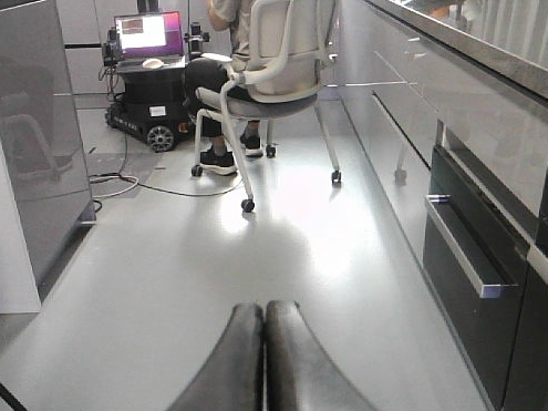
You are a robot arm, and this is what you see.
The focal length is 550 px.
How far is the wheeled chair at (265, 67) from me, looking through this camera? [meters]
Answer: 2.194
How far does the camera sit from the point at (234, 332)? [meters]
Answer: 0.100
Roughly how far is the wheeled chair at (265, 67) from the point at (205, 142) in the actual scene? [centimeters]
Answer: 88.7
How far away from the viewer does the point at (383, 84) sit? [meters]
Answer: 2.155
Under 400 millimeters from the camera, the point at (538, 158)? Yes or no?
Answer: No.
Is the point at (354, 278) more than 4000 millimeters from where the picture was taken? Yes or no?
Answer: No.
